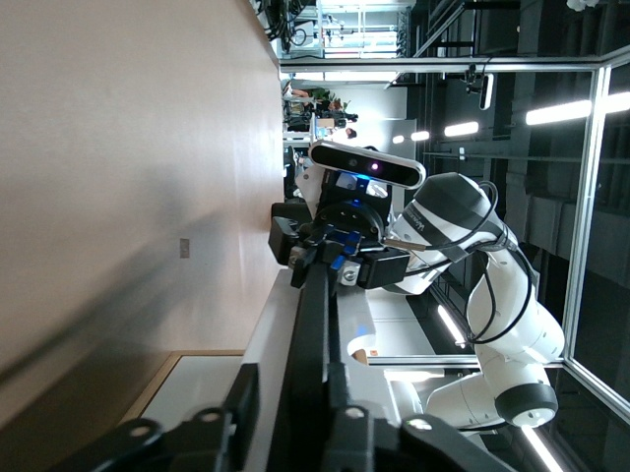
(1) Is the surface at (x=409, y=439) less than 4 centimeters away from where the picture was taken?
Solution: No.
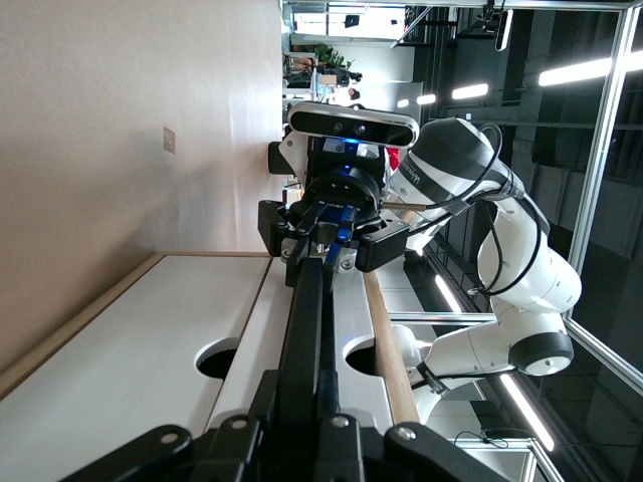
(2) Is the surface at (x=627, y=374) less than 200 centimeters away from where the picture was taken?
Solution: Yes.
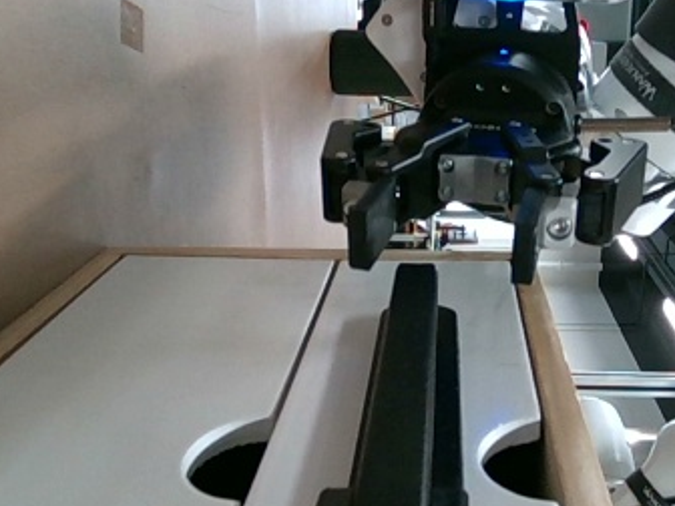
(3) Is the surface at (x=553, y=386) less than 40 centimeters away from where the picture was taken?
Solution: Yes.
